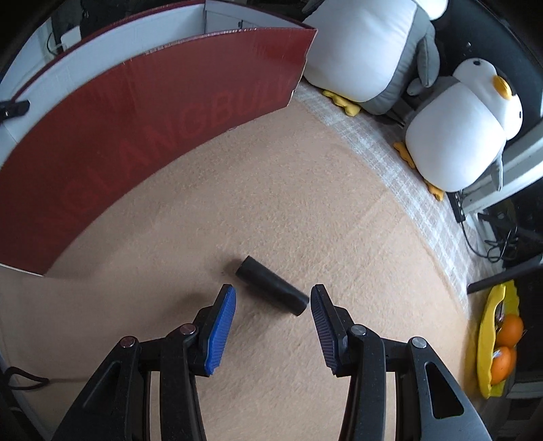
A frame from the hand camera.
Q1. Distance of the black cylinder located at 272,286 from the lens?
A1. 125mm

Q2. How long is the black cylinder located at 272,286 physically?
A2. 48mm

